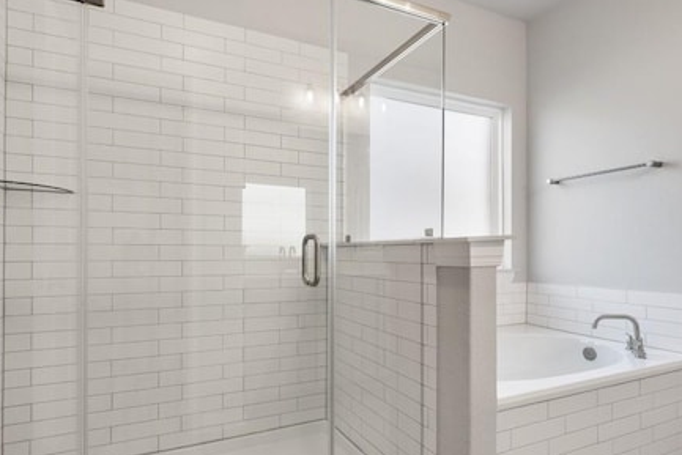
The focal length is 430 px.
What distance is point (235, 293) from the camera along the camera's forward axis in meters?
1.94

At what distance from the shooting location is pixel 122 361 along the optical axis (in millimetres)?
1718

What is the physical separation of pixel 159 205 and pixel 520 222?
239cm

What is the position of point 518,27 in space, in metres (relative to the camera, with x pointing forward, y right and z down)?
(3.15, 1.26, -1.41)

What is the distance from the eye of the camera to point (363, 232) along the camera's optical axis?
2.10 meters

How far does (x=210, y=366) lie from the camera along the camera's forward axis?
191cm

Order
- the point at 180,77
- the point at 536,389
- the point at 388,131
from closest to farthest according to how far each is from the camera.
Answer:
the point at 536,389, the point at 180,77, the point at 388,131

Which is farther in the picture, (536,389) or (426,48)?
(426,48)

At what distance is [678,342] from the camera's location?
221 centimetres

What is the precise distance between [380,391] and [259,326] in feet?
2.08

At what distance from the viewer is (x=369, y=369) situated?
173 centimetres

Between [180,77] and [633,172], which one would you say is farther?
[633,172]

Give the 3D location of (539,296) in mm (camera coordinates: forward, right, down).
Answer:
(2953, 1361, 485)

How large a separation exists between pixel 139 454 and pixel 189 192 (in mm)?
1094

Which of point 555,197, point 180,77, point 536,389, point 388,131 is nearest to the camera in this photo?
point 536,389

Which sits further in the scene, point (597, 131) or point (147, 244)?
point (597, 131)

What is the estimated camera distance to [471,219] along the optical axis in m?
3.01

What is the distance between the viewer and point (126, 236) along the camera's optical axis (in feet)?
5.51

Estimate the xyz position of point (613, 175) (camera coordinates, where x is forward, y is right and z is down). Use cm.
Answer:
(258, 160, -30)

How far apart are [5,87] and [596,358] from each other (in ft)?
10.0

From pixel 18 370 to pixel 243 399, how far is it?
35.5 inches

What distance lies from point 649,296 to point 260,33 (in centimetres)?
245

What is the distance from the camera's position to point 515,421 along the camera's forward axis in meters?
1.50
